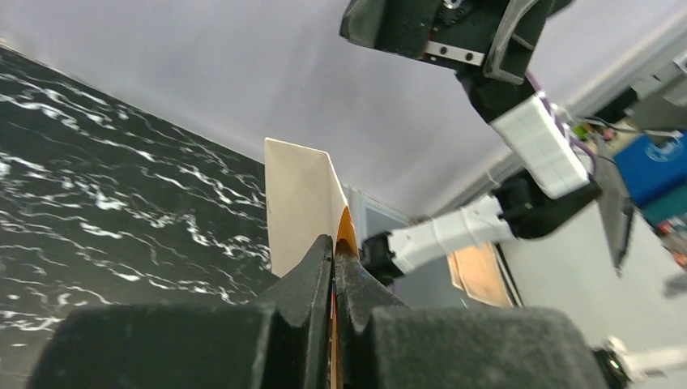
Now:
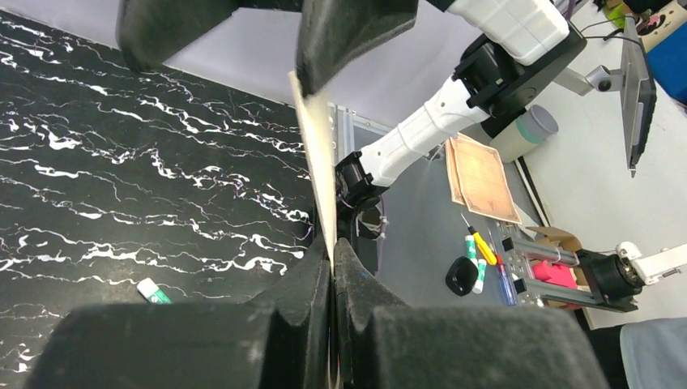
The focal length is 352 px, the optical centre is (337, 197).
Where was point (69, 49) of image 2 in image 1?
[123, 116]
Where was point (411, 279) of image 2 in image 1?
hidden
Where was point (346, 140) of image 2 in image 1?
[359, 220]
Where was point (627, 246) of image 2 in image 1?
[612, 339]
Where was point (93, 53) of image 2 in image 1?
[143, 121]
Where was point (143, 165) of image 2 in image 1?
[180, 231]
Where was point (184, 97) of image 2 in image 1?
[219, 168]
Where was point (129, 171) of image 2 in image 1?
[166, 235]
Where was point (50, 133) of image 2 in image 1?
[99, 193]
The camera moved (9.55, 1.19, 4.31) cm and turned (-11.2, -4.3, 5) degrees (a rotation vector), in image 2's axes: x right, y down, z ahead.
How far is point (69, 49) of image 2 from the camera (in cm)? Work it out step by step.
In image 1: (123, 116)
Lens distortion: small
Corrected for the turn = (123, 116) rotated by (11.2, 4.3, -5) degrees = (137, 63)
Shift in x = 137 - 69 = 68 px
Pixels from centre = 137 - 337 = -200 px
Depth = (focal length × move right - pixels from centre × move ahead) / shift = (352 × 9.55 - (-200) × 4.31) / 68 = (3361.6 - (-862)) / 68 = 4223.6 / 68 = 62.1 cm
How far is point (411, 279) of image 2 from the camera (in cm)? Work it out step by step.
In image 1: hidden, so can't triangulate
Depth by eye ≈ 68.9 cm
